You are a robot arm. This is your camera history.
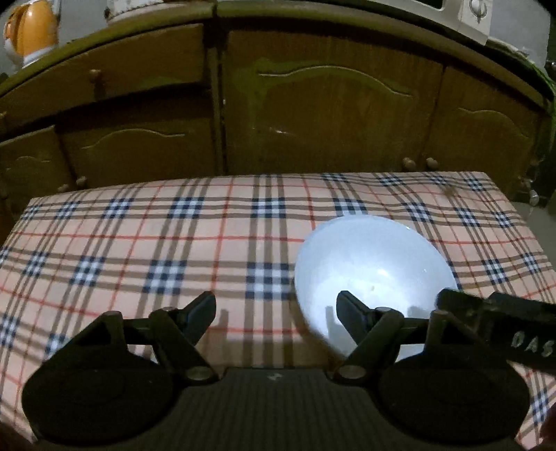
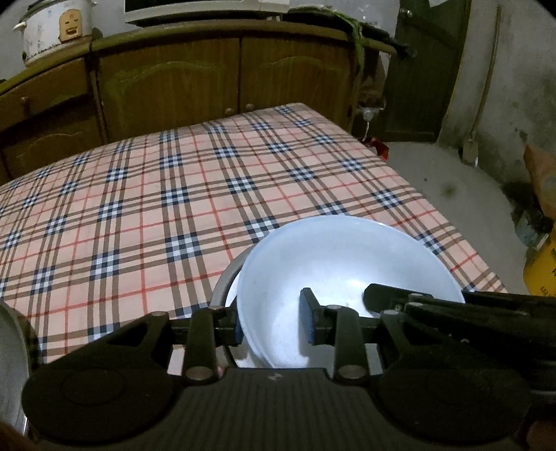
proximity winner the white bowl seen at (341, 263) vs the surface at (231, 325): the surface at (231, 325)
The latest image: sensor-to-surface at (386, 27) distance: 97.7 cm
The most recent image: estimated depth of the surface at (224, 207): 34.2 cm
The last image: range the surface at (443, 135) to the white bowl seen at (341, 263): 237.0 cm
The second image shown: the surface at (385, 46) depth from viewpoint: 63.6 cm
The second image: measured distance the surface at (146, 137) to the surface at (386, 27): 138.0 cm
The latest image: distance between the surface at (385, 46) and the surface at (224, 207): 79.3 cm
